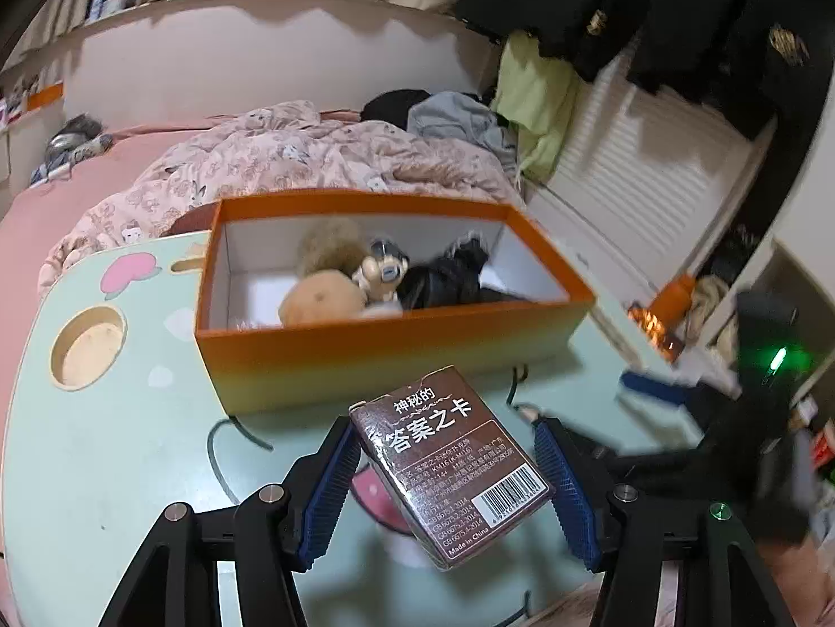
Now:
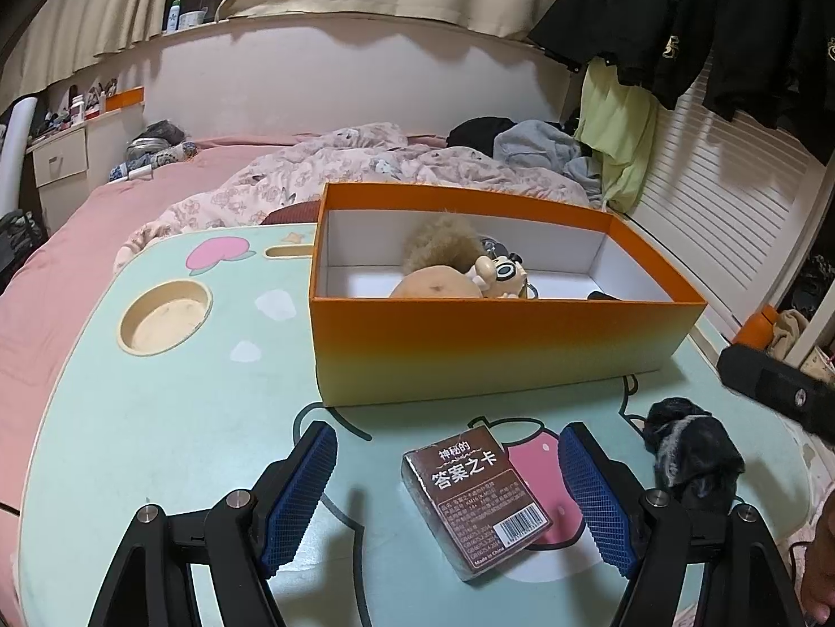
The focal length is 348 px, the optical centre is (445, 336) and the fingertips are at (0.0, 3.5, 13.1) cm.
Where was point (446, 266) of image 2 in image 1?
[333, 270]
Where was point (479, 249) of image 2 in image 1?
[367, 251]
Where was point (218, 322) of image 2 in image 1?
[134, 348]
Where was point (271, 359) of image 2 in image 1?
[181, 381]
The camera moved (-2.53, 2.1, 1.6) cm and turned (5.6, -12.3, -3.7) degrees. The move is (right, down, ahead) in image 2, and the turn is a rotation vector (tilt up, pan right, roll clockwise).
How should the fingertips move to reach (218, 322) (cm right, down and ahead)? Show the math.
In image 1: (134, 348)
Lens distortion: significant, but it mostly cancels in the depth
Corrected for the turn = (134, 348) rotated by (-5.6, 12.3, 3.7) degrees = (246, 363)
Disparity in y = 363 − 322 = 41 px
Pixels from centre = 363 − 336 = 27 px
Depth = (focal length × move down − pixels from centre × move ahead) ÷ disparity = (348 × 2.1 − 27 × 1.6) ÷ 41 = (730.8 − 43.2) ÷ 41 = 687.6 ÷ 41 = 16.8 cm
Right of the camera ≈ -12.9 cm
Down from the camera ≈ -0.8 cm
From the fingertips = (right, down, depth) − fingertips = (-12.9, -0.8, 16.8) − (0.0, 3.5, 13.1) = (-12.9, -4.3, 3.7) cm
Between the fingers? no
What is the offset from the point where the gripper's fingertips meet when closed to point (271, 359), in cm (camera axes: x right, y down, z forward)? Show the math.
In image 1: (181, 381)
Lens distortion: too large to triangulate
Estimated depth ≈ 16.6 cm
Right of the camera ≈ -9.1 cm
Down from the camera ≈ 1.2 cm
From the fingertips = (right, down, depth) − fingertips = (-9.1, 1.2, 16.6) − (0.0, 3.5, 13.1) = (-9.1, -2.3, 3.5) cm
Between the fingers? no
